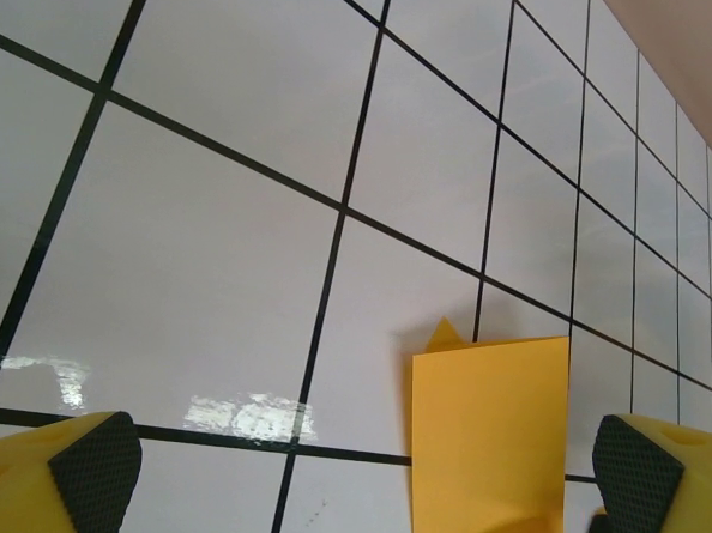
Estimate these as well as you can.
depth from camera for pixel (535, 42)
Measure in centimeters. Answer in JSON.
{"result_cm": 33.0}
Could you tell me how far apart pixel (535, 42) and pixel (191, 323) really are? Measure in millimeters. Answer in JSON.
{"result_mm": 306}
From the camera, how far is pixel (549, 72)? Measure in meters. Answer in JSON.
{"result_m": 0.338}
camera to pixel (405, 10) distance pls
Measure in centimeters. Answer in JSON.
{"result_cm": 24.8}
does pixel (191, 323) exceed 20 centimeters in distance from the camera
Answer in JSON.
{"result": false}
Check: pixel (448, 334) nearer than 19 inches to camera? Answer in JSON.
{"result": true}
